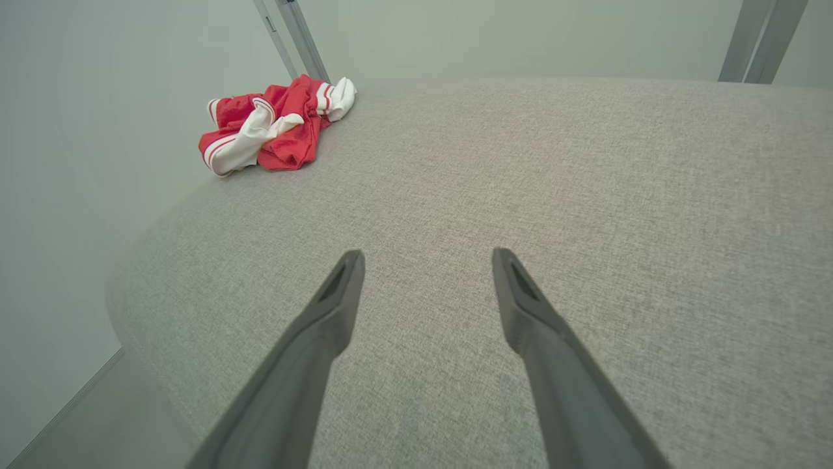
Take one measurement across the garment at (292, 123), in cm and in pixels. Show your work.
True size ≈ 19.1 cm
Opposite edges: (200, 149), (349, 108)
Apparent size = √((349 − 200)² + (149 − 108)²) = 155 px
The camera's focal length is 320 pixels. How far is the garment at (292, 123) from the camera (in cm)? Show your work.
Distance = focal length × true size / apparent size = 320 × 19.1 / 155 = 39.4 cm
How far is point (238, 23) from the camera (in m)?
0.741
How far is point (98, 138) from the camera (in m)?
0.568
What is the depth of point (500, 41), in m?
0.664
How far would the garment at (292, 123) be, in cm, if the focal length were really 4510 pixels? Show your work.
Distance = focal length × true size / apparent size = 4510 × 19.1 / 155 = 555.7 cm
